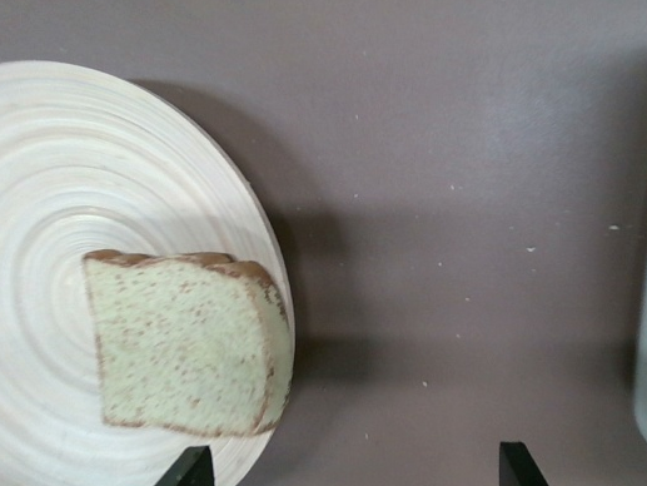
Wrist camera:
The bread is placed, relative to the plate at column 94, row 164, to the right in this shot.
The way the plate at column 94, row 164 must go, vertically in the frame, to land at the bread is down.
